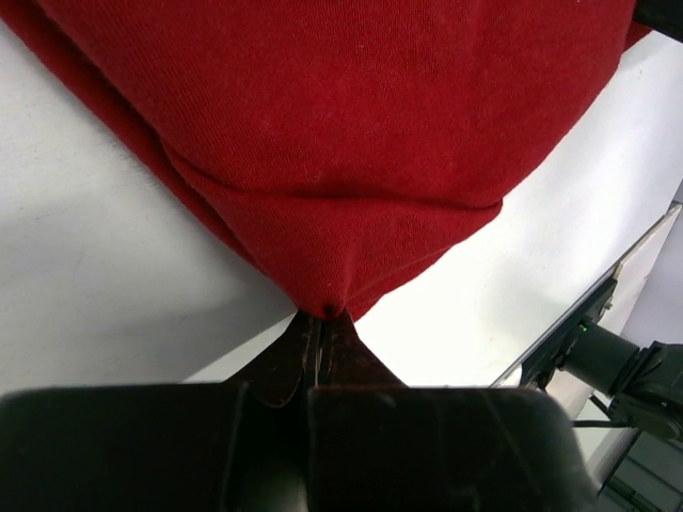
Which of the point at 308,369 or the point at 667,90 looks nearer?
the point at 308,369

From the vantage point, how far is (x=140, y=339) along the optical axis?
0.367ft

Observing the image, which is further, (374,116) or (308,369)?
(374,116)

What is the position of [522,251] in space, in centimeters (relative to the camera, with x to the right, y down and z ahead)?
(11.5, -0.7, 26.8)

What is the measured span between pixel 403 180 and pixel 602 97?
18.3 cm

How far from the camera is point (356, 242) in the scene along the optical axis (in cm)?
12.3

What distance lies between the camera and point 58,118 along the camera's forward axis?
7.8cm

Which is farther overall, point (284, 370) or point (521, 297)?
point (521, 297)

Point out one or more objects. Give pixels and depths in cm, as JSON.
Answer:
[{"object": "red cloth", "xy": [342, 138], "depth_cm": 11.3}]

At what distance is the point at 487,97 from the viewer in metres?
0.136

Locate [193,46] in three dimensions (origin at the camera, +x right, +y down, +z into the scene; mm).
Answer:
(-28, -40, 77)

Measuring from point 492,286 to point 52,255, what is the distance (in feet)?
0.767

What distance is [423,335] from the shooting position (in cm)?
22.8

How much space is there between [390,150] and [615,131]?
0.239 meters

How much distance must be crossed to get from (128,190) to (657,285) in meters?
0.784

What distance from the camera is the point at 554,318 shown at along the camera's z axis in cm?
41.0

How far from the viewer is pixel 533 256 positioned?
0.287m

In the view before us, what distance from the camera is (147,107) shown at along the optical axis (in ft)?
0.262
